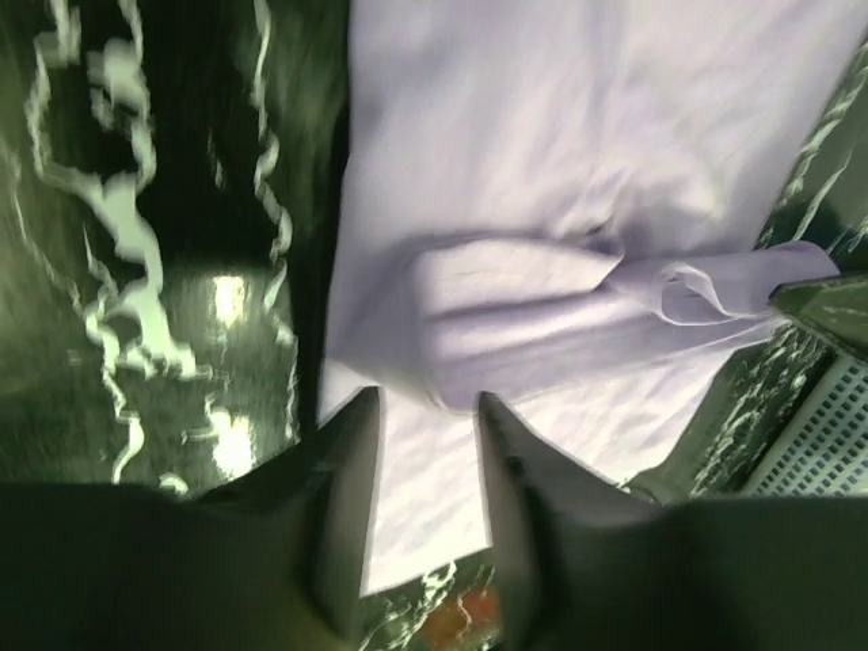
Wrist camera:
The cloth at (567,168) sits 9.8 centimetres from the gripper's fingertips.
